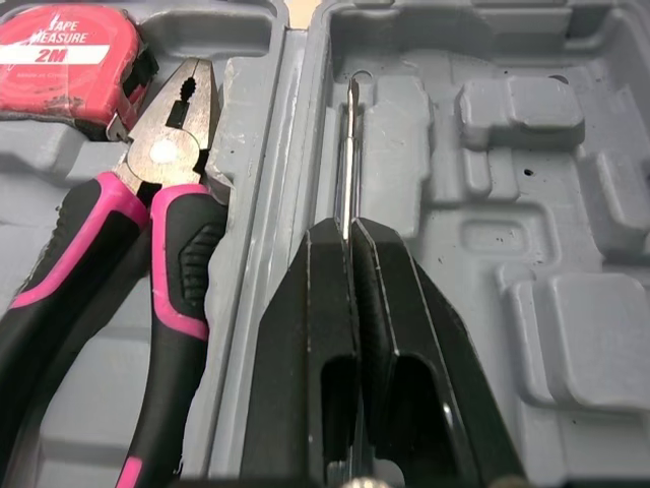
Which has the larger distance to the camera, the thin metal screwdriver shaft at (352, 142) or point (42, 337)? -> The thin metal screwdriver shaft at (352, 142)
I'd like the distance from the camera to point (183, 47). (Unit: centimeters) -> Roughly 15.0 centimeters
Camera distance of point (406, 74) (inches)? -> Roughly 5.5 inches
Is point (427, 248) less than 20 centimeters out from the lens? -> Yes
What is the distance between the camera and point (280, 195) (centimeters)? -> Roughly 10.8 centimeters
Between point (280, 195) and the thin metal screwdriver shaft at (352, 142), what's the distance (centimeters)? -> Roughly 3.0 centimeters
